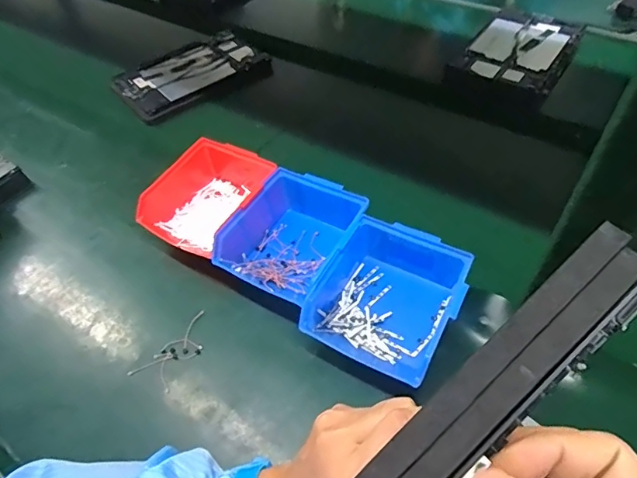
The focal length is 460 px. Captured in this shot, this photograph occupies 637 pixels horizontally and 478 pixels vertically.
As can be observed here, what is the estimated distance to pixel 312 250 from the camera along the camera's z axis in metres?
0.533

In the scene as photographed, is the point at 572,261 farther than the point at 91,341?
No

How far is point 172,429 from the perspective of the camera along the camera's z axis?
0.426 metres

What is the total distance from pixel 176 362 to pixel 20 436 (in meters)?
0.154

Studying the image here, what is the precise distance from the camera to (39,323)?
0.508 metres

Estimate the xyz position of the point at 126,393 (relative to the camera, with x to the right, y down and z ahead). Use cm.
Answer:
(-18.8, 15.0, 44.9)

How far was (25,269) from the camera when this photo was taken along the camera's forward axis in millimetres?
561

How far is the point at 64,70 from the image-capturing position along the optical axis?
40.40 inches

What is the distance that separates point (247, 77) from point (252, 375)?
55.6cm

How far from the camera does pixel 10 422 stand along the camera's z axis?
439mm

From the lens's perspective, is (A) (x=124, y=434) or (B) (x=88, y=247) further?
(B) (x=88, y=247)

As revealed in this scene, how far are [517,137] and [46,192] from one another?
729 mm

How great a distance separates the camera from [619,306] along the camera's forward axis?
16.7 cm

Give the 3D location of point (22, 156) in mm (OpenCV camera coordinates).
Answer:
(-444, -124, 689)

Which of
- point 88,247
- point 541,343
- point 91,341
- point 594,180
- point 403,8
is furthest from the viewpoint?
point 403,8

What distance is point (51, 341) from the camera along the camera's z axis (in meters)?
0.491

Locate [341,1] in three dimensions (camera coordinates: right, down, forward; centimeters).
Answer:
(6.3, -64.5, 125.0)

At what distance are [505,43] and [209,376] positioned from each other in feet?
2.296

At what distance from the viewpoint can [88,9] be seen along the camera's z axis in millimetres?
1318

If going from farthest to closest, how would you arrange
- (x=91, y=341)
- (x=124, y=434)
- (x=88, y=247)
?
(x=88, y=247), (x=91, y=341), (x=124, y=434)

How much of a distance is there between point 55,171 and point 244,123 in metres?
0.288

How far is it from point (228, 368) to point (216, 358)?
0.061 ft

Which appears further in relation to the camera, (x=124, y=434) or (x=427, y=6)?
(x=427, y=6)
